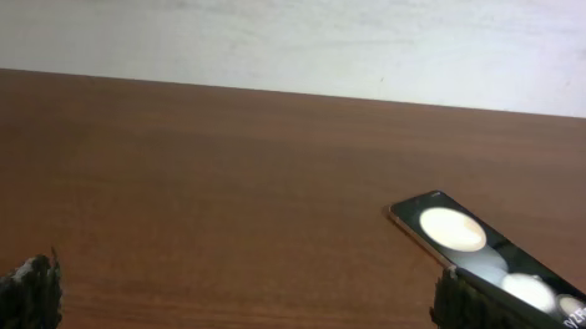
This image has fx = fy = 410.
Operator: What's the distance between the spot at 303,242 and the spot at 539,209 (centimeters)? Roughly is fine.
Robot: 25 centimeters.
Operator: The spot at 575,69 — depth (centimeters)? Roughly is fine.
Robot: 61 centimeters.
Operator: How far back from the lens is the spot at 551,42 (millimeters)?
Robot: 587 millimeters.
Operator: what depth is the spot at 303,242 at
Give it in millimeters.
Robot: 356 millimeters.
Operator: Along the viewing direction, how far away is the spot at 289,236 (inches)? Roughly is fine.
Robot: 14 inches.
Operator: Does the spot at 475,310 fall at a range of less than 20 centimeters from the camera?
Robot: Yes.
